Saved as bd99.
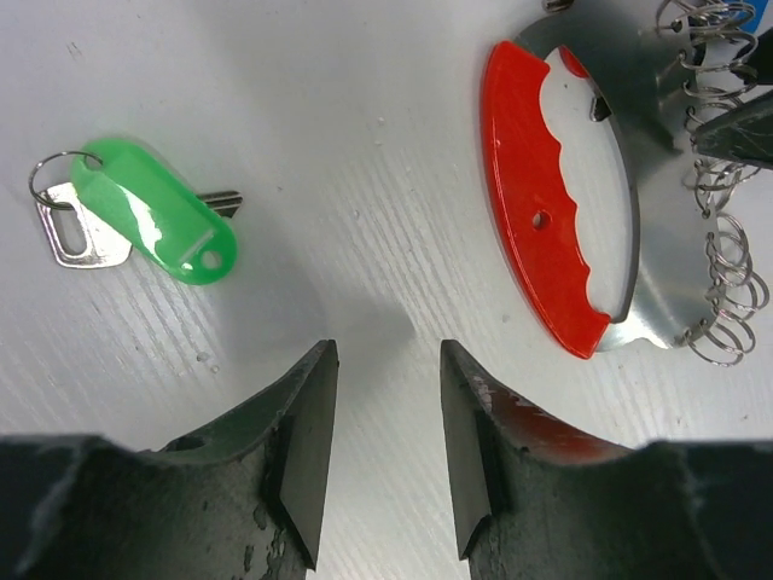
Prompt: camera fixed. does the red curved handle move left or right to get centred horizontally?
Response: left

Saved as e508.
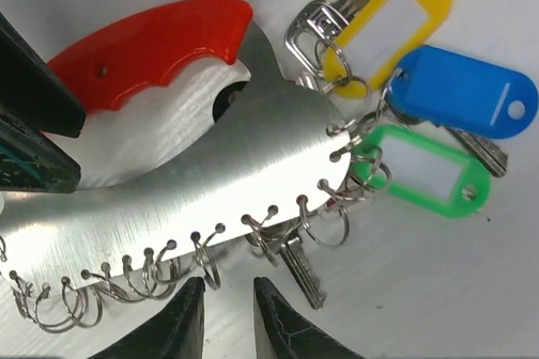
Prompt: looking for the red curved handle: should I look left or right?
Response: left

